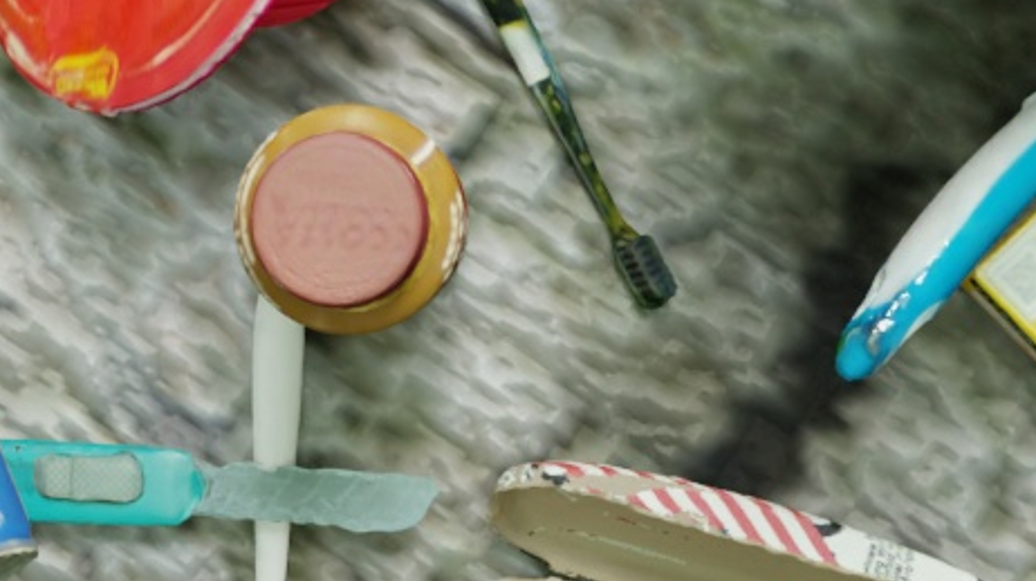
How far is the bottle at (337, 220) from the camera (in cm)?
54.6
